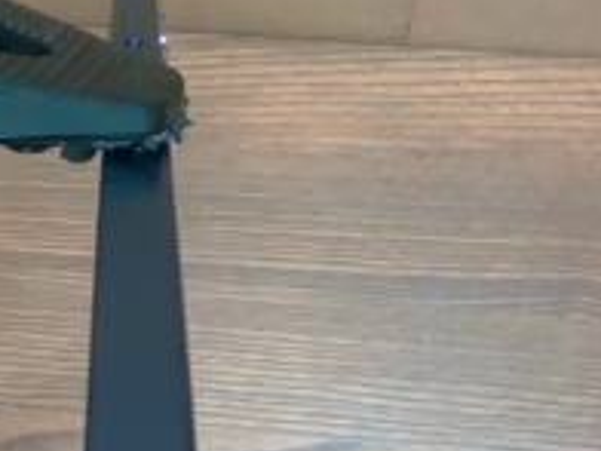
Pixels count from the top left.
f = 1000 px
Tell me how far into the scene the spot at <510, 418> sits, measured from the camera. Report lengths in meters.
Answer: I'd estimate 0.492 m.
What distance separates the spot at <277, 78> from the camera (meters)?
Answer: Maybe 0.599 m.
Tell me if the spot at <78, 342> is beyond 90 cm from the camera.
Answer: no
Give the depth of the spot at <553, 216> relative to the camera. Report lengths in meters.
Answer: About 0.560 m from the camera.
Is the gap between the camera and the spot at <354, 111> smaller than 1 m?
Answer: yes
